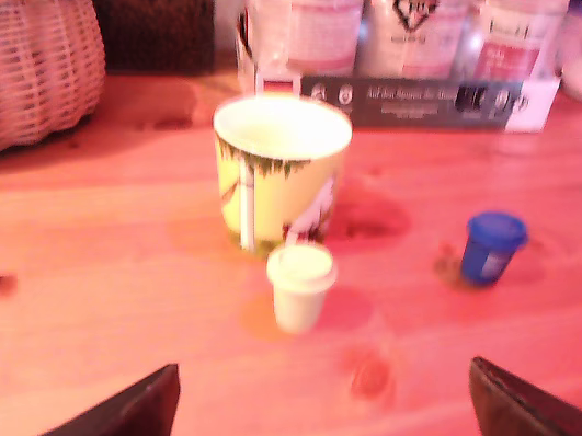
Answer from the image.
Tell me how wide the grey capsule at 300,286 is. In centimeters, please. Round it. 3 cm.
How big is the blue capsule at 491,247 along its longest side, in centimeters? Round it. 5 cm.
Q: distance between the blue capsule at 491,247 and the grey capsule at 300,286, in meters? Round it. 0.12 m.
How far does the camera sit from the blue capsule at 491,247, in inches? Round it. 12 in.
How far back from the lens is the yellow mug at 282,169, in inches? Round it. 11 in.
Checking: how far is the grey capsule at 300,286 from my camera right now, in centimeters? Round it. 25 cm.
